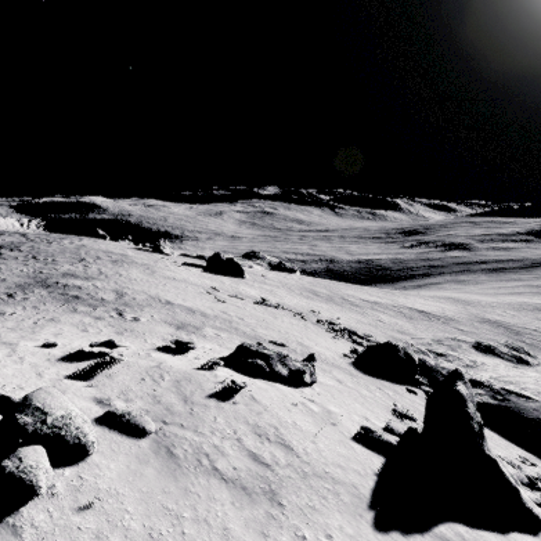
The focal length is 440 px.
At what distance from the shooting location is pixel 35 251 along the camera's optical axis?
5072cm

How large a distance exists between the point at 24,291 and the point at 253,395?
71.7 feet

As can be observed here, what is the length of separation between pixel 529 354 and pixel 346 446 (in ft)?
112

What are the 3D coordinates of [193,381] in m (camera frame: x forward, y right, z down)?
(13.25, -2.21, 3.11)

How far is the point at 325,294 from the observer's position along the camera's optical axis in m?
59.0

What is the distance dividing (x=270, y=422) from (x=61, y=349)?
725cm

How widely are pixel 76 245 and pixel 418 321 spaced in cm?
4335

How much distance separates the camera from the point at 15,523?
6816 millimetres

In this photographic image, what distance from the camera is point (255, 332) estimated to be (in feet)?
87.4

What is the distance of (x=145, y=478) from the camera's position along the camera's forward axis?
8.50 m

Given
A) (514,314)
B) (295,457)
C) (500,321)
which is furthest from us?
(514,314)

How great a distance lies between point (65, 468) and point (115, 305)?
778 inches

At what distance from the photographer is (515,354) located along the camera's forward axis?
37.7m

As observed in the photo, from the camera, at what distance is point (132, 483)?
8.27 metres

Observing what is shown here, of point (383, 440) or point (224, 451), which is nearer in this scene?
point (224, 451)

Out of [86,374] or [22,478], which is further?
[86,374]

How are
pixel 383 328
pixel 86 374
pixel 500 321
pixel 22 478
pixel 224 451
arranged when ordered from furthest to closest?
pixel 500 321
pixel 383 328
pixel 86 374
pixel 224 451
pixel 22 478

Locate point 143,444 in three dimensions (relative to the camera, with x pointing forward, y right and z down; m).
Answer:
(9.43, -2.54, 3.44)

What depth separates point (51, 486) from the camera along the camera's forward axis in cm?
768

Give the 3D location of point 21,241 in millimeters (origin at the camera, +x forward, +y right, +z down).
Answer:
(60769, -33723, -4168)

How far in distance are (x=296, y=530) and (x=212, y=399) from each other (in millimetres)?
4520

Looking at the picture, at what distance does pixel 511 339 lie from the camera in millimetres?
49532

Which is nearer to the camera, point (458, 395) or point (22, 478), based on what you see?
point (22, 478)
